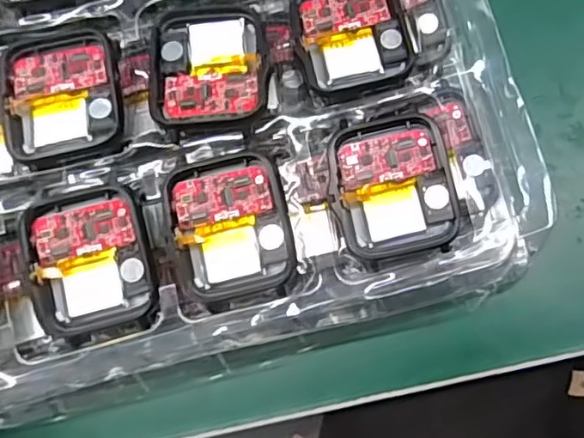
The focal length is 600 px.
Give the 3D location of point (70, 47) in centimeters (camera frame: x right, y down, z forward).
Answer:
(-7.5, -6.0, 21.0)

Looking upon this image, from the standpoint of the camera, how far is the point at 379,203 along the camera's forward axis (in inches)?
7.47

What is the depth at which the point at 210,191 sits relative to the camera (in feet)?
0.63

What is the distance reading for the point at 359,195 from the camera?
7.48 inches

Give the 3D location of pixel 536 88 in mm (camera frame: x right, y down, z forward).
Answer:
(109, -58, 249)

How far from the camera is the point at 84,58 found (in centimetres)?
20.9

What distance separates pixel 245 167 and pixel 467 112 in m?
0.08

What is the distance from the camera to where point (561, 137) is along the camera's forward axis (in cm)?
24.3

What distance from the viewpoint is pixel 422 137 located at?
18.6 cm

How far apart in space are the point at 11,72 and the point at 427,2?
144mm

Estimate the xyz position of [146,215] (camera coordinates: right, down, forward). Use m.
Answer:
(-0.044, -0.002, 0.197)

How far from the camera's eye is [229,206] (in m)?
0.19

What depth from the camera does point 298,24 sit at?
0.646 ft

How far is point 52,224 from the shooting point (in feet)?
0.66
